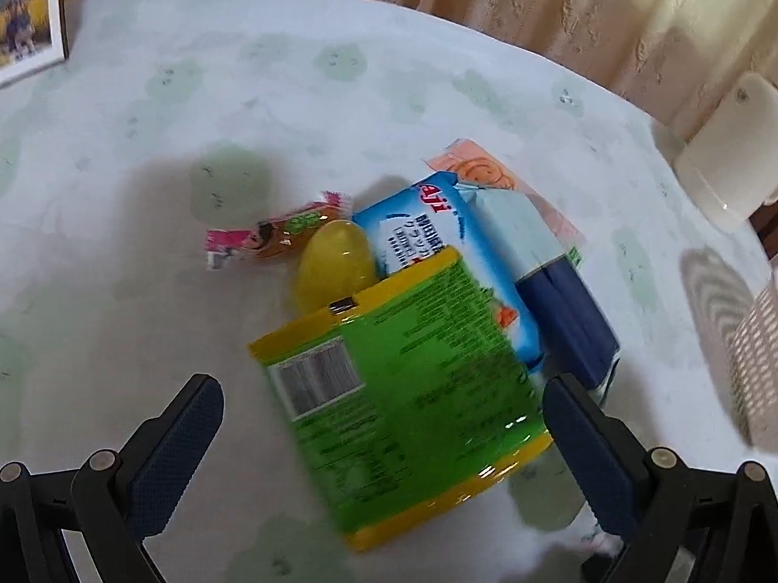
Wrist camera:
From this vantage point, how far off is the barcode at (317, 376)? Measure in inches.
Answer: 5.2 inches
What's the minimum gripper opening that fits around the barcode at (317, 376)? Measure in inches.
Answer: 0.8 inches
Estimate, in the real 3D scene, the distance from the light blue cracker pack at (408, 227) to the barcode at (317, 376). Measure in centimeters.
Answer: 6.9 centimeters
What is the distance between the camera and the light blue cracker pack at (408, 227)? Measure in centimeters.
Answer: 15.7 centimeters
